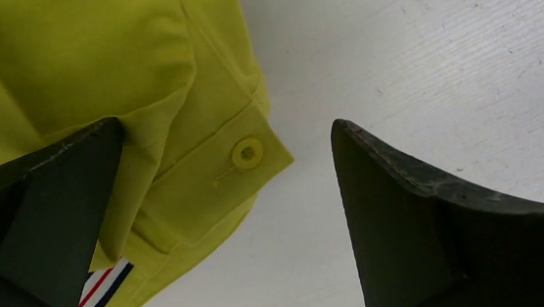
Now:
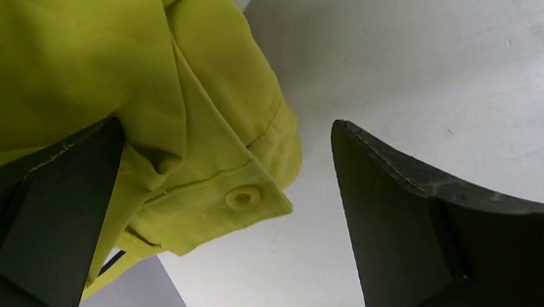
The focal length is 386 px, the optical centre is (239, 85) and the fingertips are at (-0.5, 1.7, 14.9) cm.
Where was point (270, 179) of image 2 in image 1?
[269, 126]
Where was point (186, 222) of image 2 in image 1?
[198, 197]
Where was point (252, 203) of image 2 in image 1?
[257, 159]
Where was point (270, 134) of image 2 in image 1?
[258, 94]
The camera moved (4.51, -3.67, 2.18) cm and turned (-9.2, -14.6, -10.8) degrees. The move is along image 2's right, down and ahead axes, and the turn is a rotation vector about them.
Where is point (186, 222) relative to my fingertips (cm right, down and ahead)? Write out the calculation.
Match in image 1: (198, 197)
Lens distortion: small
Without the rotation = (198, 197) rotated by (9.2, 14.6, 10.8) degrees = (282, 132)
Disparity in x = 282 - 186 = 96 px
Pixels from centre = 282 - 239 = 43 px
Depth = (focal length * move right - pixels from centre * move ahead) / disparity = (386 * 4.51 - 43 * 2.18) / 96 = (1740.86 - 93.74) / 96 = 1647.12 / 96 = 17.2 cm
Right of the camera = (x - centre x) * depth / focal length = (186 - 239) * 17.2 / 386 = -2.4 cm
Down from the camera = (y - centre y) * depth / focal length = (222 - 85) * 17.2 / 386 = 6.1 cm
From the fingertips = (right, down, depth) - fingertips = (-2.4, 6.1, 17.2) - (-0.5, 1.7, 14.9) = (-1.9, 4.4, 2.3) cm
Is that point where the fingertips would close? no
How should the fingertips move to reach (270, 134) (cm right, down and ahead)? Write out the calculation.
Match in image 1: (258, 94)
Lens distortion: small
Without the rotation = (258, 94) rotated by (9.2, 14.6, 10.8) degrees = (364, 44)
Disparity in x = 364 - 270 = 94 px
Pixels from centre = 364 - 239 = 125 px
Depth = (focal length * move right - pixels from centre * move ahead) / disparity = (386 * 4.51 - 125 * 2.18) / 94 = (1740.86 - 272.5) / 94 = 1468.36 / 94 = 15.6 cm
Right of the camera = (x - centre x) * depth / focal length = (270 - 239) * 15.6 / 386 = 1.3 cm
Down from the camera = (y - centre y) * depth / focal length = (134 - 85) * 15.6 / 386 = 2.0 cm
From the fingertips = (right, down, depth) - fingertips = (1.3, 2.0, 15.6) - (-0.5, 1.7, 14.9) = (1.8, 0.3, 0.7) cm
Is that point where the fingertips would close? yes
